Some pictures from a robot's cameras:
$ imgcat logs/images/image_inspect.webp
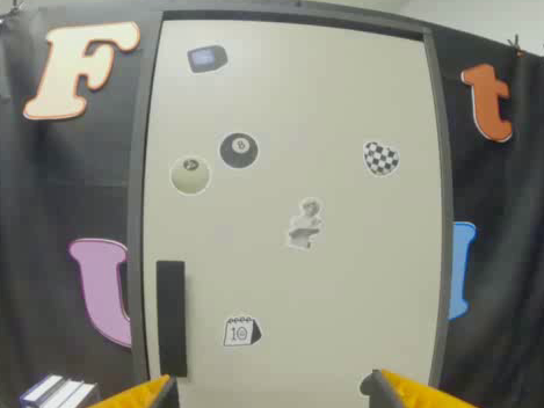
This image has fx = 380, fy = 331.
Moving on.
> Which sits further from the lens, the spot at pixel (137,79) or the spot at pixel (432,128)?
the spot at pixel (137,79)
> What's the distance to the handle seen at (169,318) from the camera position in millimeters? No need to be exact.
approximately 371 mm
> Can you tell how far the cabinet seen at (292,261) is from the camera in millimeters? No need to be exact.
approximately 410 mm
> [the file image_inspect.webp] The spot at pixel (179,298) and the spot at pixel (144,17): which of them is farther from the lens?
the spot at pixel (144,17)
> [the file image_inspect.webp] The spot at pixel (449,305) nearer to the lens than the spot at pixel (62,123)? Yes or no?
yes
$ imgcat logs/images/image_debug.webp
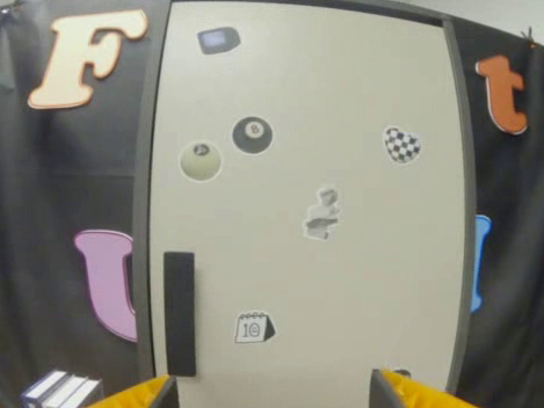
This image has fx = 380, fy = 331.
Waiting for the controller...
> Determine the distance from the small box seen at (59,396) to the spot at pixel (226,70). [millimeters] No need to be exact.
approximately 684 mm
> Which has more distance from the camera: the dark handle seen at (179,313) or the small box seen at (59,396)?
the small box
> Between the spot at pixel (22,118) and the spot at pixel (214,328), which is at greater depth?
the spot at pixel (22,118)
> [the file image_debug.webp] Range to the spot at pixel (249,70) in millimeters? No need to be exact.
approximately 395 mm
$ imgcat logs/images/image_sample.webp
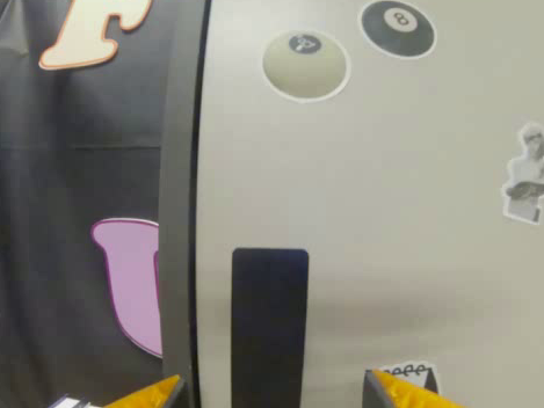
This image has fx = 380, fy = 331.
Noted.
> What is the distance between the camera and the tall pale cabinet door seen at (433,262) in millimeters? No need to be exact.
approximately 170 mm
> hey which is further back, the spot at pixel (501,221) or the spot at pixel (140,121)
the spot at pixel (140,121)
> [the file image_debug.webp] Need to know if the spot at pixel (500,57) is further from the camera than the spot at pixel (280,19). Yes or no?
yes
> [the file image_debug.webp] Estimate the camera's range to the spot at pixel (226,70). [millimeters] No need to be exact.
approximately 392 mm
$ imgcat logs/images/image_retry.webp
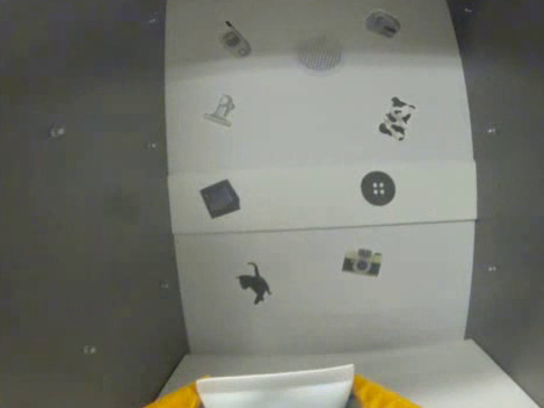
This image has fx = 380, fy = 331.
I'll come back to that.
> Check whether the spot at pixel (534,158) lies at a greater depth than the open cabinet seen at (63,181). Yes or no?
yes
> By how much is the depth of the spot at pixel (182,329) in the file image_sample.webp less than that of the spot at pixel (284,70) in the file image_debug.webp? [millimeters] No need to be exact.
236 mm
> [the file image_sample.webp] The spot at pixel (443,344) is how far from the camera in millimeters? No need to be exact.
approximately 167 mm
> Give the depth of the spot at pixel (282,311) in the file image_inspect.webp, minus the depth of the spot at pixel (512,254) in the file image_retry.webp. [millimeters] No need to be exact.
97 mm
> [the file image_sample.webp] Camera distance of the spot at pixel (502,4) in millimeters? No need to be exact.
approximately 185 mm
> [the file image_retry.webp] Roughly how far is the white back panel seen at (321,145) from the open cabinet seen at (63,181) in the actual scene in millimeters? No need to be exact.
approximately 269 mm
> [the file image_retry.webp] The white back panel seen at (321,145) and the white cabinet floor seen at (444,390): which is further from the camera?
the white back panel
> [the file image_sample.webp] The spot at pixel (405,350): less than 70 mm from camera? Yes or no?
no
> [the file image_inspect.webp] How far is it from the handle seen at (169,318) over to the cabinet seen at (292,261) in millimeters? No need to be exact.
approximately 150 mm
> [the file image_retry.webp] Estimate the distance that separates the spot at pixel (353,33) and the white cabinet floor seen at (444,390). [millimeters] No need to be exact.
approximately 446 mm
